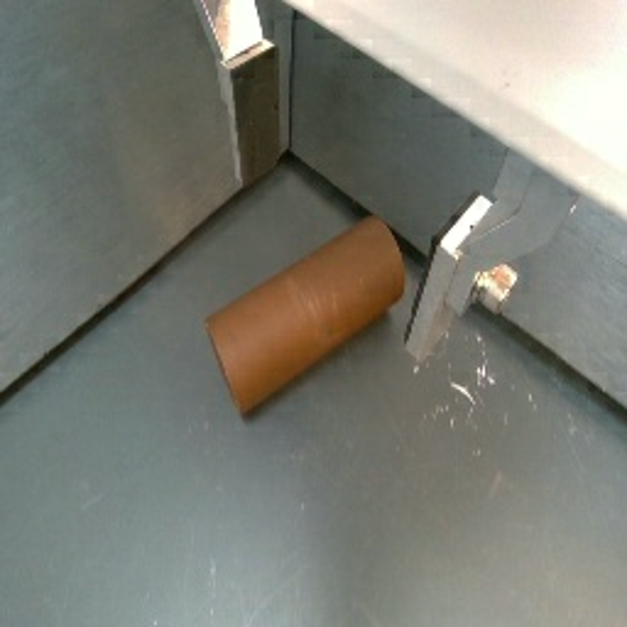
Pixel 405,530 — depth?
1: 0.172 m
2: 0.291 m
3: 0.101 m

1

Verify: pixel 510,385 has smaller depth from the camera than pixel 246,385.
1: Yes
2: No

2

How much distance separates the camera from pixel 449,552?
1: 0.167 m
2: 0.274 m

1

